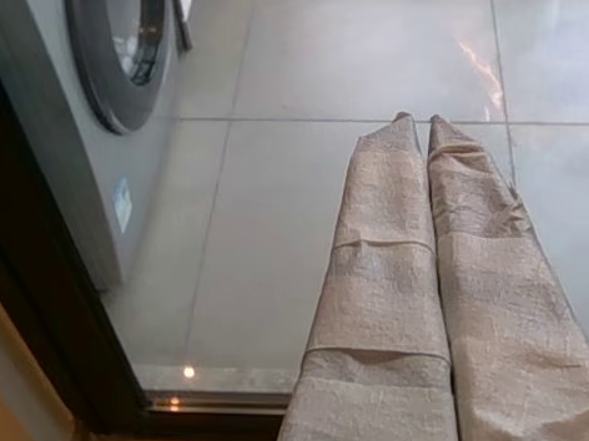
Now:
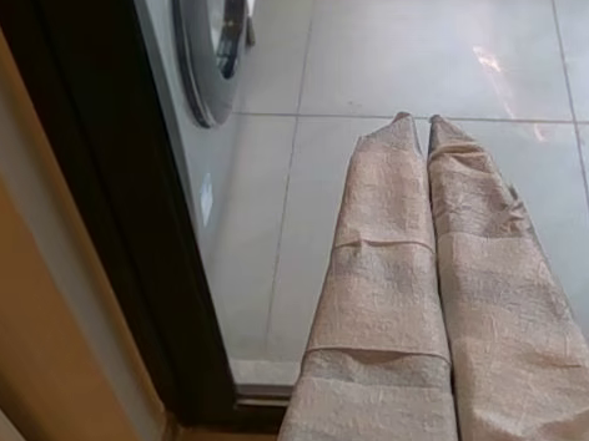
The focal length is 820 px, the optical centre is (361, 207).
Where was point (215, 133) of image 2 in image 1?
[134, 139]
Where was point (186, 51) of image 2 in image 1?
[84, 58]
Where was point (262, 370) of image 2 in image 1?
[181, 376]
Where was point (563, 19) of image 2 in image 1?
[502, 19]
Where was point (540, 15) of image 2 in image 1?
[479, 16]
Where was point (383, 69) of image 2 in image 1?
[318, 72]
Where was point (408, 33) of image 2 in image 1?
[346, 35]
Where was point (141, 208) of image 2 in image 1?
[11, 217]
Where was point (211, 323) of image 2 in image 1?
[105, 330]
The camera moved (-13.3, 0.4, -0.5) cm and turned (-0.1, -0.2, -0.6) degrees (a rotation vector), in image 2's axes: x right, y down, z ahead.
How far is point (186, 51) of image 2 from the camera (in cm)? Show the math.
Match in image 1: (84, 58)
Lens distortion: small
With the camera's turn undone = (84, 58) rotated by (0.1, 0.2, 0.6) degrees = (89, 54)
Parallax in x = 89 - 186 = -97 px
Pixels from centre = 89 - 361 = -272 px
Depth = (focal length × move right - pixels from centre × move ahead) / parallax = (820 × (-13.3) - (-272) × (-0.5)) / (-97) = (-10906 - 136) / (-97) = -11042 / (-97) = 113.8 cm
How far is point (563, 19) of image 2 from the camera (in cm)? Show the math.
Match in image 1: (502, 19)
Lens distortion: small
With the camera's turn undone = (502, 19) rotated by (0.1, 0.2, 0.6) degrees = (507, 19)
Parallax in x = 507 - 563 = -56 px
Pixels from centre = 507 - 361 = 146 px
Depth = (focal length × move right - pixels from centre × move ahead) / parallax = (820 × (-13.3) - 146 × (-0.5)) / (-56) = (-10906 - (-73)) / (-56) = -10833 / (-56) = 193.4 cm
